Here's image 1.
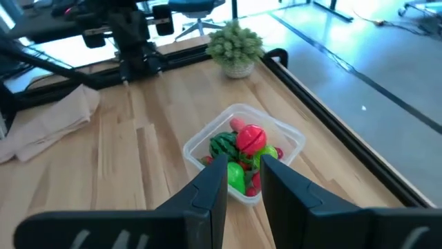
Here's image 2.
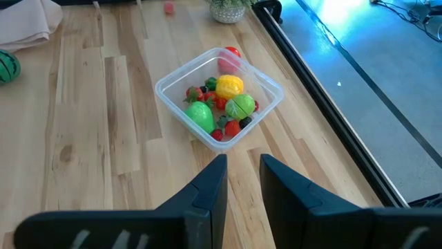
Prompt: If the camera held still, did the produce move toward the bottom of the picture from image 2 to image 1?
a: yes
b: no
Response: a: yes

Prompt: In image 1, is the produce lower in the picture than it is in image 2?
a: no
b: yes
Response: b: yes

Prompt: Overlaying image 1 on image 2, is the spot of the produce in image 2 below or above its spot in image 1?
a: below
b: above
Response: b: above

